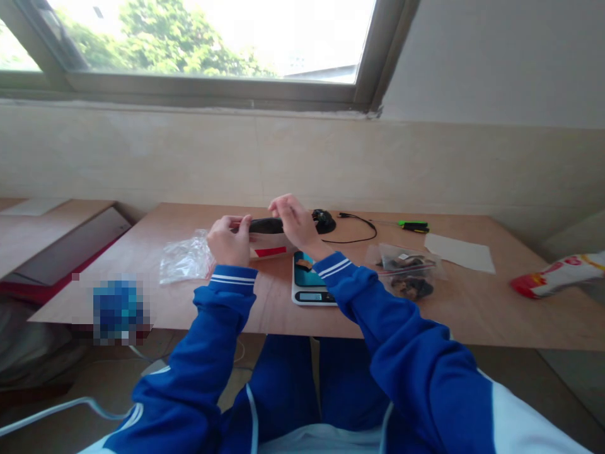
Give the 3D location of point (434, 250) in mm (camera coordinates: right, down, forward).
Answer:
(385, 91, 604)

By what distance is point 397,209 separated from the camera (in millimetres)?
753

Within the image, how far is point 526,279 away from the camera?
1.567ft

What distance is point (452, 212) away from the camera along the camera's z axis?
745 mm

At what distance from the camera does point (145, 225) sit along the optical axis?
2.081 ft

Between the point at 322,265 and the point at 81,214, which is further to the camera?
the point at 81,214

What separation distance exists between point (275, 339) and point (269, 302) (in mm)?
123

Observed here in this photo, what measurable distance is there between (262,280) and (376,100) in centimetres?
62.2

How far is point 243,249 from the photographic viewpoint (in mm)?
309

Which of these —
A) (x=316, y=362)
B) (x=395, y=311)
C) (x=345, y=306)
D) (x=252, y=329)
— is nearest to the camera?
(x=395, y=311)

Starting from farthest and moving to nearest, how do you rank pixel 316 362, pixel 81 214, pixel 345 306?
pixel 81 214 > pixel 316 362 > pixel 345 306

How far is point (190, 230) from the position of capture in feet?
2.07

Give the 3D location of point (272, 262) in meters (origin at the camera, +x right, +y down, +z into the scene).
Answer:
(-0.080, 0.123, 0.518)

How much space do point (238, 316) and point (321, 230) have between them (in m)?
0.43

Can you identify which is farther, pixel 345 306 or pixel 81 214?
pixel 81 214

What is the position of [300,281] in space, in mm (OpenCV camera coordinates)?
(-5, 170, 467)

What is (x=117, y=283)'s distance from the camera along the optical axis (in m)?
0.40

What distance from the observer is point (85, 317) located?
0.41 meters

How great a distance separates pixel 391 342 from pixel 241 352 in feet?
2.35

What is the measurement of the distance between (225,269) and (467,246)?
69.9 centimetres

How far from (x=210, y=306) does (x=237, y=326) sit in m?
0.07

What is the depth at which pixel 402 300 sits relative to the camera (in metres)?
0.28

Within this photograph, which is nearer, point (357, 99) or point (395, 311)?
point (395, 311)
